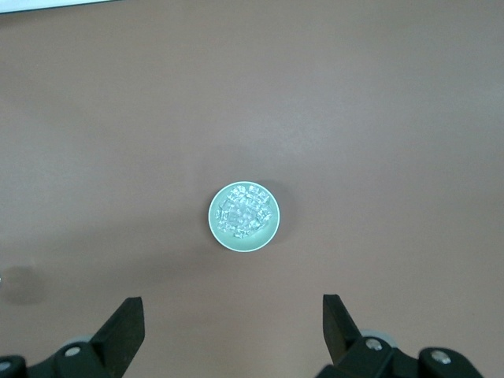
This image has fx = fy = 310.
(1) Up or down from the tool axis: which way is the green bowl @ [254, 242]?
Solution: down
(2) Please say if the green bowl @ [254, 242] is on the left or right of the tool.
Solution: right
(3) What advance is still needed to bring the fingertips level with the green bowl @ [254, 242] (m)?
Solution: roughly 0.42 m
